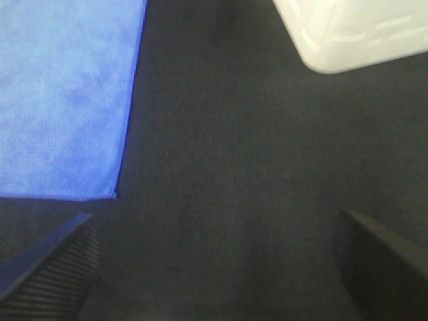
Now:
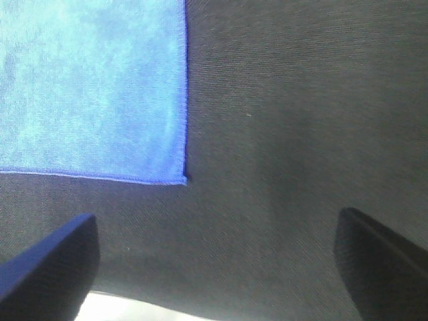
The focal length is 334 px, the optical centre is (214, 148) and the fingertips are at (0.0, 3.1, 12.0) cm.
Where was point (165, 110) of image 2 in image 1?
[108, 149]
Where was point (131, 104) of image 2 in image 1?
[82, 145]
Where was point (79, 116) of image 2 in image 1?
[37, 153]
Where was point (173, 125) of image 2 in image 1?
[112, 159]
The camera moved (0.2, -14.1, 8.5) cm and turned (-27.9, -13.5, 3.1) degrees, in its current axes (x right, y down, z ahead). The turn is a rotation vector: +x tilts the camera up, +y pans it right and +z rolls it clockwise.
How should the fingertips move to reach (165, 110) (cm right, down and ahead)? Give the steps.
Match in image 1: (108, 149)
Lens distortion: small
Corrected for the turn = (108, 149) rotated by (27.9, 13.5, -3.1) degrees = (179, -19)
Parallax in y = -19 - 110 = -129 px
Pixels from centre = -19 - 148 = -167 px
Depth = (focal length × move down - pixels from centre × move ahead) / parallax = (334 × (-14.1) - (-167) × 8.5) / (-129) = (-4709.4 - (-1419.5)) / (-129) = -3289.9 / (-129) = 25.5 cm
Right of the camera = (x - centre x) × depth / focal length = (165 - 214) × 25.5 / 334 = -3.7 cm
Down from the camera = (y - centre y) × depth / focal length = (110 - 148) × 25.5 / 334 = -2.9 cm
From the fingertips = (right, down, depth) - fingertips = (-3.7, -2.9, 25.5) - (0.0, 3.1, 12.0) = (-3.7, -6.0, 13.5) cm
Between the fingers? no
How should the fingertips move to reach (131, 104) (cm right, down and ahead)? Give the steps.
Match in image 1: (82, 145)
Lens distortion: small
Corrected for the turn = (82, 145) rotated by (27.9, 13.5, -3.1) degrees = (153, -21)
Parallax in y = -21 - 104 = -125 px
Pixels from centre = -21 - 148 = -169 px
Depth = (focal length × move down - pixels from centre × move ahead) / parallax = (334 × (-14.1) - (-169) × 8.5) / (-125) = (-4709.4 - (-1436.5)) / (-125) = -3272.9 / (-125) = 26.2 cm
Right of the camera = (x - centre x) × depth / focal length = (131 - 214) × 26.2 / 334 = -6.5 cm
Down from the camera = (y - centre y) × depth / focal length = (104 - 148) × 26.2 / 334 = -3.5 cm
From the fingertips = (right, down, depth) - fingertips = (-6.5, -3.5, 26.2) - (0.0, 3.1, 12.0) = (-6.5, -6.6, 14.2) cm
Between the fingers? no
